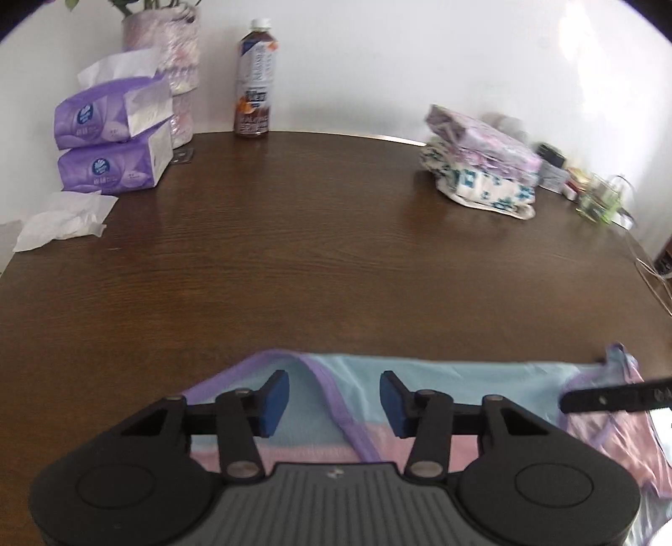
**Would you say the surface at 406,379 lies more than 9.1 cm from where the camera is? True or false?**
true

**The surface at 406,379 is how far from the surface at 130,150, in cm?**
About 36.5 cm, straight-line.

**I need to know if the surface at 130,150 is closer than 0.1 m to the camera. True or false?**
false

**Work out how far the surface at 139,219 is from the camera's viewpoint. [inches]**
The depth is 11.0 in.

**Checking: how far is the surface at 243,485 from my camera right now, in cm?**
That's 5.3 cm.

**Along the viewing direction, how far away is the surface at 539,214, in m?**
Estimated at 0.468 m.

